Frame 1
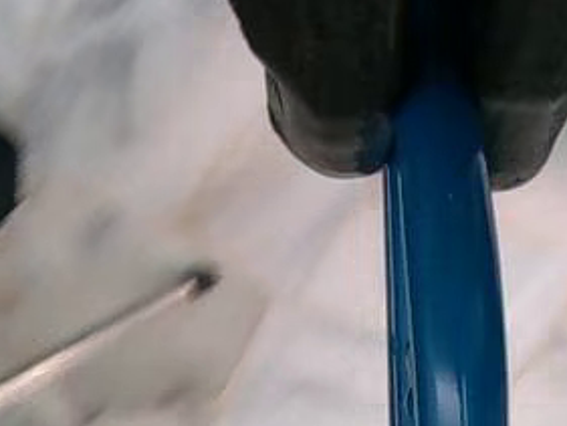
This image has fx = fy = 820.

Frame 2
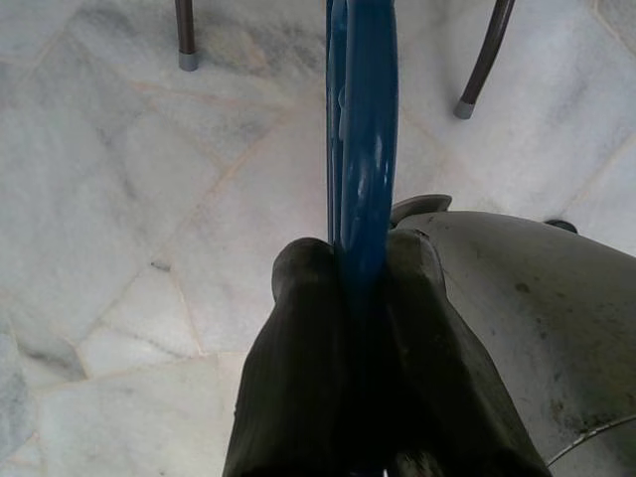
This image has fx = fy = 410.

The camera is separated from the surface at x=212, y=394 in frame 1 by 33.9 inches.
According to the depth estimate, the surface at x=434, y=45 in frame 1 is 2.9 inches from the camera.
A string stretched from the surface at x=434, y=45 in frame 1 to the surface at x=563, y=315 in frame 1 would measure 27.8 inches.
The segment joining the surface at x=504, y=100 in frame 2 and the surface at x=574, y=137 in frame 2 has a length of 4.6 inches.
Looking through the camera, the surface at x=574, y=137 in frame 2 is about 22.8 inches away.
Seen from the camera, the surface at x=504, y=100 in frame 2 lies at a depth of 22.5 inches.
